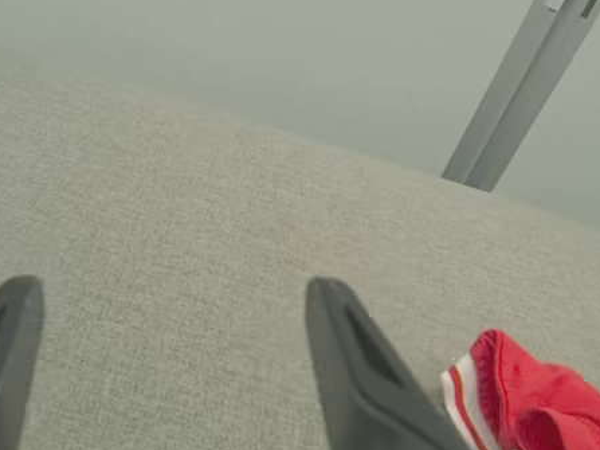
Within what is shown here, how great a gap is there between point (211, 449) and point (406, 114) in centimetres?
63.4

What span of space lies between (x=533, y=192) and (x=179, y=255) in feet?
2.07

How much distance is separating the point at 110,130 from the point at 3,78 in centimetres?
8.9

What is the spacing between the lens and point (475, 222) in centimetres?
44.2

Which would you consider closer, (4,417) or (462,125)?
(4,417)

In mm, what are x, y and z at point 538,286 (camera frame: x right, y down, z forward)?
(128, 35, 393)

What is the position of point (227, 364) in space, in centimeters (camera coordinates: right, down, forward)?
(-2.7, 5.4, 25.2)

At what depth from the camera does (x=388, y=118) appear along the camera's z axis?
2.639ft

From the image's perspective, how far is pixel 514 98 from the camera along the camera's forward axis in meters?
0.78

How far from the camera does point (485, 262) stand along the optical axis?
397mm

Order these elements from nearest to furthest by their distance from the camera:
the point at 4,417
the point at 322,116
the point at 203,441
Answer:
the point at 4,417
the point at 203,441
the point at 322,116

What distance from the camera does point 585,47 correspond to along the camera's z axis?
2.447ft

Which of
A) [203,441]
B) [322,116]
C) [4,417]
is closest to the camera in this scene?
[4,417]

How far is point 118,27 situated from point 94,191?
0.46m

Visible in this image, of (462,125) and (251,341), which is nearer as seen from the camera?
(251,341)

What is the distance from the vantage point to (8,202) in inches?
11.24

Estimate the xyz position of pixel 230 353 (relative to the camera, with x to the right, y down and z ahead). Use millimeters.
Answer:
(-27, 51, 257)

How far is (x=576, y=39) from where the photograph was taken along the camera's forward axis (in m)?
0.74

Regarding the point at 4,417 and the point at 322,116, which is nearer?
the point at 4,417

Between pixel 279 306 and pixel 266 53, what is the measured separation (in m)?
0.51

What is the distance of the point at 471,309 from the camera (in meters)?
0.35

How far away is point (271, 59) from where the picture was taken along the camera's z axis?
0.75m
